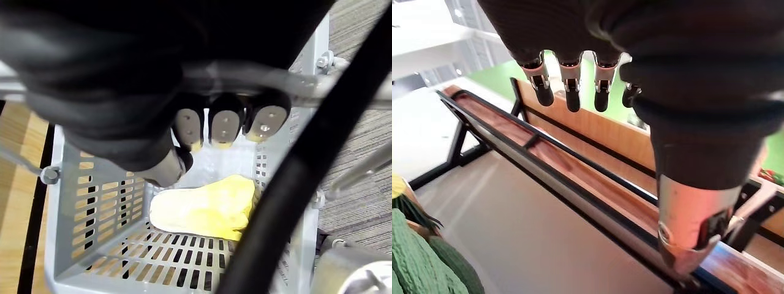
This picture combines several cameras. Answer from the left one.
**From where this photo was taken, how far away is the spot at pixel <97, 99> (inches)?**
2.0 inches

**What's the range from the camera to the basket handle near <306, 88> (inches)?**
2.7 inches

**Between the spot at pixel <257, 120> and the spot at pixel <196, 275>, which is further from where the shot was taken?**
the spot at pixel <196, 275>

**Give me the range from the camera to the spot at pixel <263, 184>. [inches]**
11.4 inches

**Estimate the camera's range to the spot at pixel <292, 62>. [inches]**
2.7 inches

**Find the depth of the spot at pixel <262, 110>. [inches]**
3.2 inches

